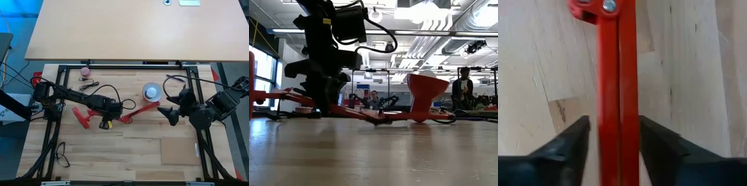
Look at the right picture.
Am I, at my fingertips, closer than 50 millimeters to the red bar near (617, 93)?
a: No b: Yes
b
